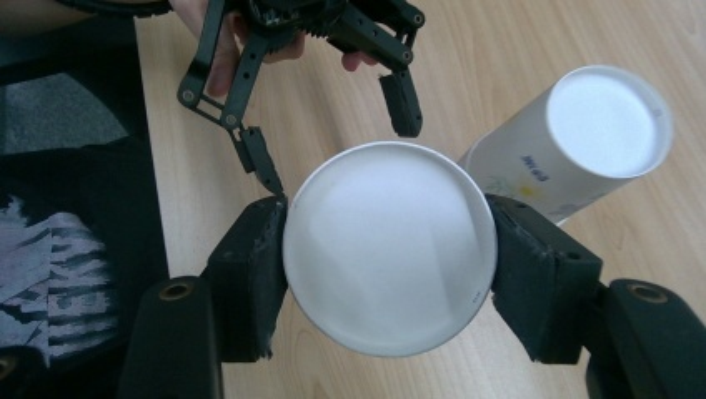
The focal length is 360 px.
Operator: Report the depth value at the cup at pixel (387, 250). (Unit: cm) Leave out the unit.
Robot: 8.9
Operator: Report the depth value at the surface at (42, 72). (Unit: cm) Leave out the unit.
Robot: 39.9
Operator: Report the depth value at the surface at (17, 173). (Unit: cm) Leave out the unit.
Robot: 36.9
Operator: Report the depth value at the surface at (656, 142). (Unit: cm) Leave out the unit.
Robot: 15.4
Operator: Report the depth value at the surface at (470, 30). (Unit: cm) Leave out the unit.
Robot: 37.1
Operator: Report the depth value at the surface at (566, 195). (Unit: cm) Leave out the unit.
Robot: 16.8
